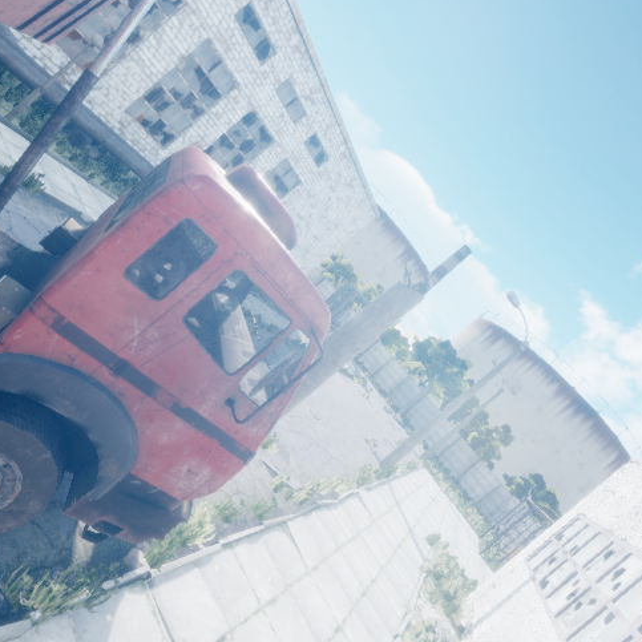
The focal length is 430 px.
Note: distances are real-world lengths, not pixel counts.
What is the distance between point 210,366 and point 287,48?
2289 cm

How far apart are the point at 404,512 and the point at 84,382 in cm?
1747

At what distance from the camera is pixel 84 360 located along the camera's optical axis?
3.28 metres

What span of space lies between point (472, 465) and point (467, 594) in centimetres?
3342

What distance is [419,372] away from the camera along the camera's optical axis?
173 ft

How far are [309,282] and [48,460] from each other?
260cm

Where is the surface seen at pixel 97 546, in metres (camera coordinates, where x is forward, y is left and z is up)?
(5.01, 2.48, -2.49)

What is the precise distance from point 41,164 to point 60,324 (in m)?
11.1

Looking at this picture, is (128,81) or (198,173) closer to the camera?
(198,173)

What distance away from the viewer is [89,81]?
362 centimetres

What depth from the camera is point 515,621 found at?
1118cm

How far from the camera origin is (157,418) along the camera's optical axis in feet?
12.1

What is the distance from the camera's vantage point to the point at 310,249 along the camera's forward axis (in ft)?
119

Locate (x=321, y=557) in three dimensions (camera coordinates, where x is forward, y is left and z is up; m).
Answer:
(9.25, -0.02, -4.88)

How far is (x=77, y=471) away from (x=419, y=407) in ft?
158

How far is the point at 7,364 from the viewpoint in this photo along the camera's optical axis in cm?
308

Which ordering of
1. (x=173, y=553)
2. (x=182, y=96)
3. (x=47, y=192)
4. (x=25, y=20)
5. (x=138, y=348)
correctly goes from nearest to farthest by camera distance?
1. (x=138, y=348)
2. (x=25, y=20)
3. (x=173, y=553)
4. (x=47, y=192)
5. (x=182, y=96)

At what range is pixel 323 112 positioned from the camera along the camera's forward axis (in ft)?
84.7

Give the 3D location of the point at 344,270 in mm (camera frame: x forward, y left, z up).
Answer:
(60728, -3510, 7471)

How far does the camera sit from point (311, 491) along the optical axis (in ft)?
35.3

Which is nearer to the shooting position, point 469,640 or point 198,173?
point 198,173

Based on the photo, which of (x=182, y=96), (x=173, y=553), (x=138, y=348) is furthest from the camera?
(x=182, y=96)

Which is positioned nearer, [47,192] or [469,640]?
[47,192]
